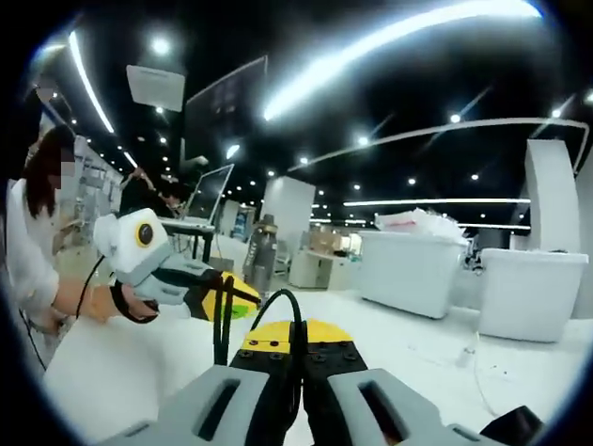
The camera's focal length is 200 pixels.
Query: Compute the depth of the surface at (407, 71) in camera coordinates.
Result: ~1.56 meters
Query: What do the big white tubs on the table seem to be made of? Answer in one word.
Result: Plastic
Query: How far away does the surface at (309, 108) sit from the point where this was shot?
Result: ~2.84 meters
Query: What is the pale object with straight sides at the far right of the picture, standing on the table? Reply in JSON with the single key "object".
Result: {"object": "storage bin"}
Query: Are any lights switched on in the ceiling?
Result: Yes, several ceiling lights are on.
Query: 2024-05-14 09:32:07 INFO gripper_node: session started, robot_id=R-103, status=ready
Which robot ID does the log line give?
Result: The robot ID is R-103.
Query: Quick one: depth of the bottle near (263, 252)?
Result: ~0.48 meters
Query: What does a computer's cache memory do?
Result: It keeps often-used data close to the processor so it can be reached quickly.
Query: does the point near (207, 200) exceed 0.4 meters in distance from the camera
Result: yep
